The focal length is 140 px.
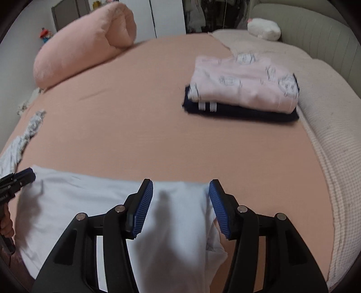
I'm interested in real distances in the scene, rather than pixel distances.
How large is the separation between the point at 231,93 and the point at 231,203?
6.47 inches

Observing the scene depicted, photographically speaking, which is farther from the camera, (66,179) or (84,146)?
(84,146)

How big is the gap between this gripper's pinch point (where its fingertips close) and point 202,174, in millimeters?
47

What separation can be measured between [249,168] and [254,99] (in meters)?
0.101

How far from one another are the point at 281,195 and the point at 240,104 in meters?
0.144

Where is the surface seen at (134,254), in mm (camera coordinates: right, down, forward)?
(-43, 104, 98)

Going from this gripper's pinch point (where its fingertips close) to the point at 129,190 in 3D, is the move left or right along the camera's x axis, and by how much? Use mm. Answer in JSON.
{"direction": "left", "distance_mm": 58}

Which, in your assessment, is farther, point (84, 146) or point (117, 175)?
point (84, 146)

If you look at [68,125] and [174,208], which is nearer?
[174,208]

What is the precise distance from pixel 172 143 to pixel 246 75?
167 mm

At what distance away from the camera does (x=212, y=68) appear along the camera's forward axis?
218 mm

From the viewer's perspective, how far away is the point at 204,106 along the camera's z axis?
0.688 feet

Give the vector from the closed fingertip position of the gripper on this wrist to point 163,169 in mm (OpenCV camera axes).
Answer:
(-23, -7, 49)

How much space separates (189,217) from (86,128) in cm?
27.8

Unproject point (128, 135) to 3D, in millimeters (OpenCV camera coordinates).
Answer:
(-86, -20, 222)

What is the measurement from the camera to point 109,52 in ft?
1.960

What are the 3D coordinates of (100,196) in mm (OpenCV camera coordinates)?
(-98, 61, 144)

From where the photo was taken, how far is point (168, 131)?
21.8cm

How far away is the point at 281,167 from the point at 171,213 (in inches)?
6.30

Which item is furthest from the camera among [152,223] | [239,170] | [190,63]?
[190,63]

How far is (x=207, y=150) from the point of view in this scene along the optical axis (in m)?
0.189

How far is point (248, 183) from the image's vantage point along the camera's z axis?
15.2cm

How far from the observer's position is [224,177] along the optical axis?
16.2 centimetres

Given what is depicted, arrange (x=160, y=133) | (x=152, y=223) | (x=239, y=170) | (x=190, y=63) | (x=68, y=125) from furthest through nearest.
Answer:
1. (x=190, y=63)
2. (x=68, y=125)
3. (x=160, y=133)
4. (x=239, y=170)
5. (x=152, y=223)

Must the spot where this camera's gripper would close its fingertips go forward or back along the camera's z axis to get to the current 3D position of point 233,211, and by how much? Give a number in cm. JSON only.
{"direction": "back", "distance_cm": 5.8}

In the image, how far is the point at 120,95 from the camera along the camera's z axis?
0.314 m

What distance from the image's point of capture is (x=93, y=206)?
0.443ft
